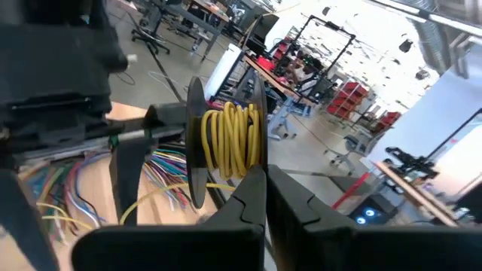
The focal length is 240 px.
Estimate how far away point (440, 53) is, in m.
3.898
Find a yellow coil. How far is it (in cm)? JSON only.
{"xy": [235, 135], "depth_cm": 12.0}
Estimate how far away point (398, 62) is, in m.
4.301
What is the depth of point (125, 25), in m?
3.648
